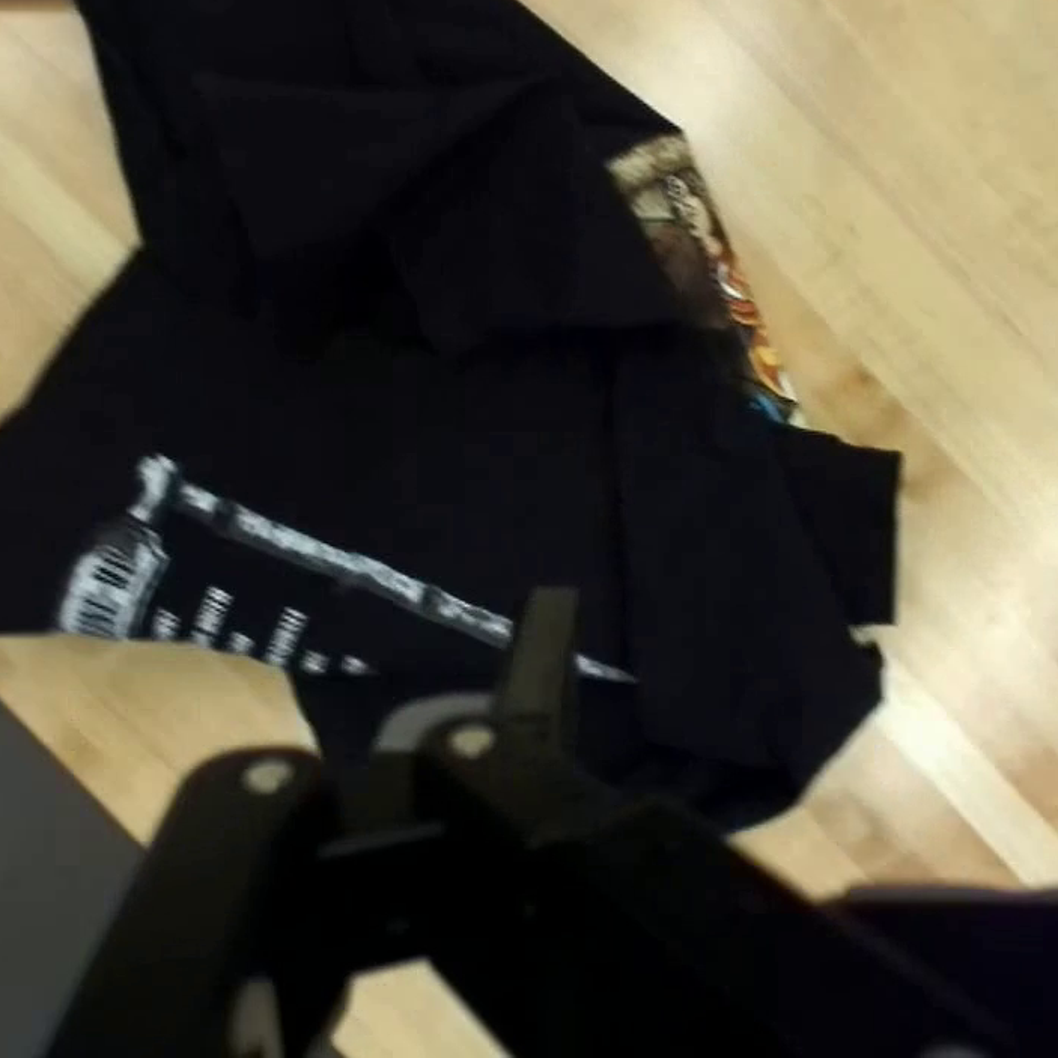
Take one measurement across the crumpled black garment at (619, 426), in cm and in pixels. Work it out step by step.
True size ≈ 35.4 cm
Edges: (115, 281), (897, 506)
Size in pixels = √((897 − 115)² + (506 − 281)²) = 814 px
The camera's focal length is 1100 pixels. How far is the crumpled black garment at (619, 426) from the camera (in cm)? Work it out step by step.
Distance = focal length × true size / size in pixels = 1100 × 35.4 / 814 = 47.8 cm
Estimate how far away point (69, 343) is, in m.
0.479
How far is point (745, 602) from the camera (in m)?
0.445
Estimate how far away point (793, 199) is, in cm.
48.1
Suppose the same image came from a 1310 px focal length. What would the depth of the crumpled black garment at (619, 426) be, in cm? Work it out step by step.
Distance = focal length × true size / size in pixels = 1310 × 35.4 / 814 = 57.0 cm
